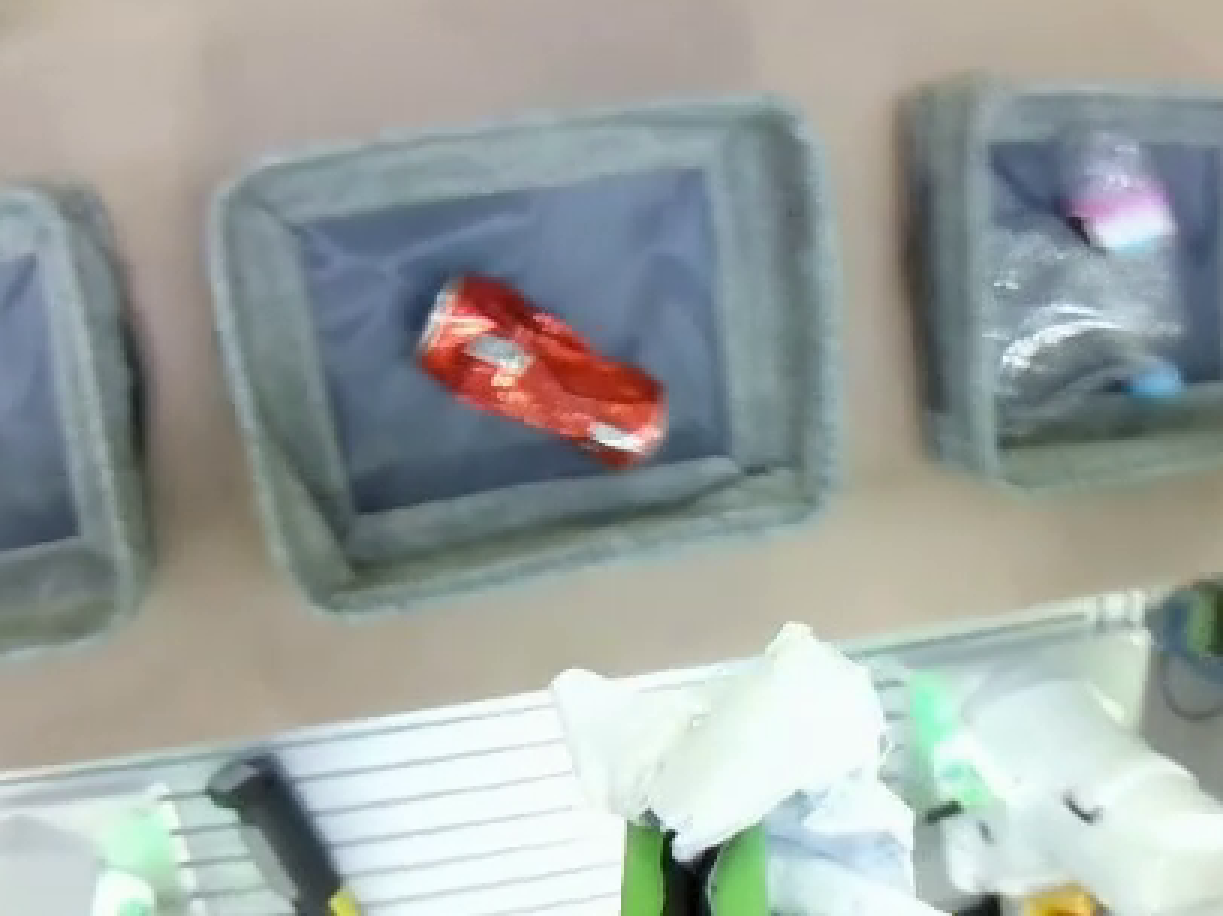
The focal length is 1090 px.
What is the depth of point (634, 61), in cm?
52.5
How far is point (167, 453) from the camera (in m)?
0.545
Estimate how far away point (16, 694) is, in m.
0.569
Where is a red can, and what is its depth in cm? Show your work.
Position in the image: (510, 360)
Endpoints: (433, 310), (655, 450)
Size in pixels = √((655 − 433)² + (450 − 310)²) = 262 px
Real size ≈ 12.9 cm
Distance from the camera = focal length × real size ÷ size in pixels = 1090 × 12.9 ÷ 262 = 53.7 cm
